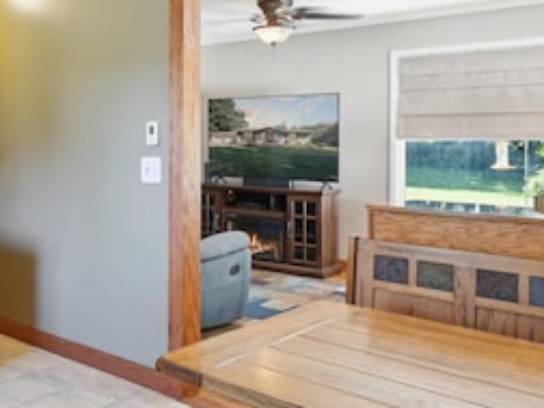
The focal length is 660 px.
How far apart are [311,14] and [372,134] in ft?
5.13

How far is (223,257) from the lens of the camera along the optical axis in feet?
14.8

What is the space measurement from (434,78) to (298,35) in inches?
58.1

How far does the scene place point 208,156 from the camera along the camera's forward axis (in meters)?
7.77

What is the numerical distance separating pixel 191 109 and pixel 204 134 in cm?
453

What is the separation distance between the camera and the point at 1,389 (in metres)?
3.28

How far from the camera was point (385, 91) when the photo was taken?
21.8 ft

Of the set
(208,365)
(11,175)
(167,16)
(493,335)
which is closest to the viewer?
(208,365)

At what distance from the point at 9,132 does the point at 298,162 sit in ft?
12.2

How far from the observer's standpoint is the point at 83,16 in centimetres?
359

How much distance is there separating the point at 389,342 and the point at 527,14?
465cm

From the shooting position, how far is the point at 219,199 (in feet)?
23.6

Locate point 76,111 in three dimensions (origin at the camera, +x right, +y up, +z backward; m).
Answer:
(-1.14, 0.54, -3.68)

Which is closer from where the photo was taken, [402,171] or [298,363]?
[298,363]

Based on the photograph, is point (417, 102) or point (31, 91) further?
point (417, 102)

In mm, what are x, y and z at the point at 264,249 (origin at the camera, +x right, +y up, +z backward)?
(-122, -447, -6952)

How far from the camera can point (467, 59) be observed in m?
6.25

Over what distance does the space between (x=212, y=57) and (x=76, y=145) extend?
14.2ft

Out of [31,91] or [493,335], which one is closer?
[493,335]

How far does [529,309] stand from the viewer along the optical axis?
7.38 ft

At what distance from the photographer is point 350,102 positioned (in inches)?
269

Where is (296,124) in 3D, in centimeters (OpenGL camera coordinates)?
(22, 86, -714)

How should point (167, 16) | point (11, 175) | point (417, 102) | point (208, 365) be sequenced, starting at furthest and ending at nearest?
point (417, 102), point (11, 175), point (167, 16), point (208, 365)
